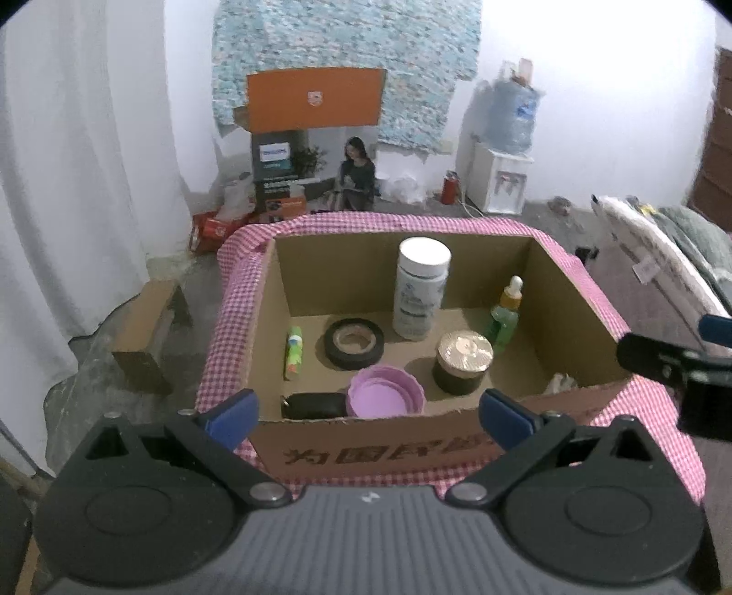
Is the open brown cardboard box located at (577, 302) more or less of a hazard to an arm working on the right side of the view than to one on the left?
more
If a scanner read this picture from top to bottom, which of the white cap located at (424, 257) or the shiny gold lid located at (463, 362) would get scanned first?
the white cap
